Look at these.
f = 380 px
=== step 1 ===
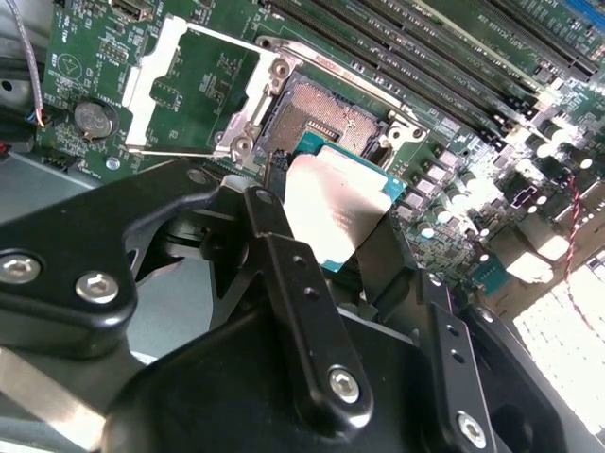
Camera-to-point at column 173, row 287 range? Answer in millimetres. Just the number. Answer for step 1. 202
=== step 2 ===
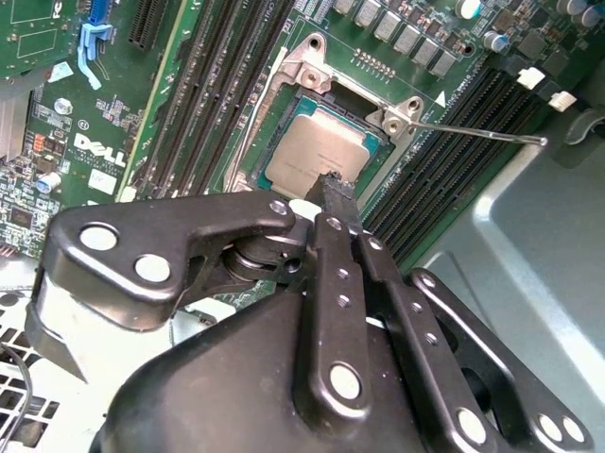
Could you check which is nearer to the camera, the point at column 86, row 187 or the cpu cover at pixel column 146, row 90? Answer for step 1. cpu cover at pixel column 146, row 90
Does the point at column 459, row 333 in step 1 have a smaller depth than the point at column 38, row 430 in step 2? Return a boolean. true
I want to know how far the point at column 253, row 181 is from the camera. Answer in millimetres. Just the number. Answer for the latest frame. 198
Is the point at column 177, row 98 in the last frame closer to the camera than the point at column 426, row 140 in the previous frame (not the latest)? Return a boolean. true
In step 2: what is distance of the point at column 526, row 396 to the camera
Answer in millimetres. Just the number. 89
